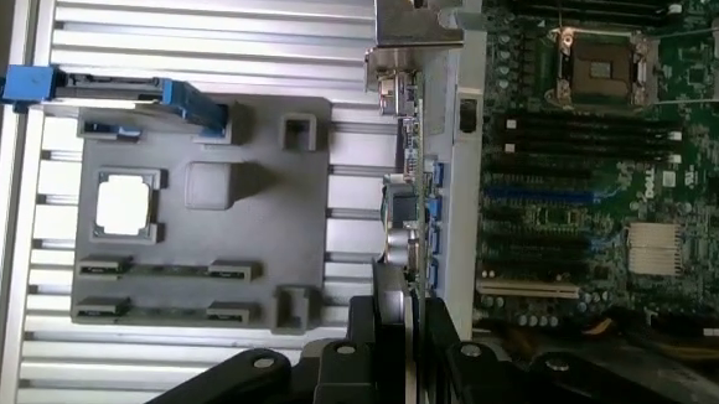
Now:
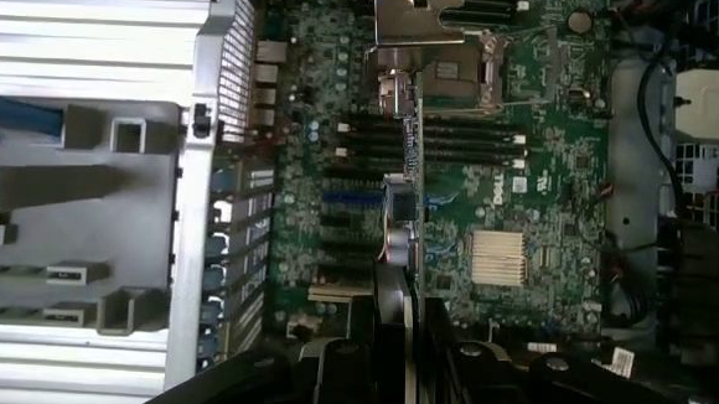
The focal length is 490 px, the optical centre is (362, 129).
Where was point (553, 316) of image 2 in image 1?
[703, 303]
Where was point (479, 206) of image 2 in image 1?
[633, 199]
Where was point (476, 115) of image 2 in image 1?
[628, 113]
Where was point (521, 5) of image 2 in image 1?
[673, 8]
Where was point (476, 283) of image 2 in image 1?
[632, 273]
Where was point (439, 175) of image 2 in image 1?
[594, 170]
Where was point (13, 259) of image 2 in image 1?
[162, 259]
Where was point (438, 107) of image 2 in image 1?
[592, 104]
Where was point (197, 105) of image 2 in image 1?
[464, 101]
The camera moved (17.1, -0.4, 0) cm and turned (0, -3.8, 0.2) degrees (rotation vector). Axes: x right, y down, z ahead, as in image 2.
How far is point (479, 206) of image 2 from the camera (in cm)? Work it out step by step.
Same point in image 1: (633, 199)
Lens distortion: small
With the camera's turn undone = (633, 199) rotated by (0, 3.8, -0.2) degrees = (677, 201)
Parallax in x = 677 - 479 = 198 px
Pixels from centre = 677 - 362 = 315 px
Depth = (focal length * move right - pixels from centre * move ahead) / parallax = (490 * 17.1 - 315 * 0) / 198 = (8379 - 0) / 198 = 8379 / 198 = 42.3 cm
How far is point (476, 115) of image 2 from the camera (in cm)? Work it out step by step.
Same point in image 1: (628, 113)
Lens distortion: small
With the camera's turn undone = (628, 113) rotated by (0, 3.8, -0.2) degrees = (672, 111)
Parallax in x = 672 - 476 = 196 px
Pixels from centre = 672 - 362 = 310 px
Depth = (focal length * move right - pixels from centre * move ahead) / parallax = (490 * 17.1 - 310 * 0) / 196 = (8379 - 0) / 196 = 8379 / 196 = 42.8 cm
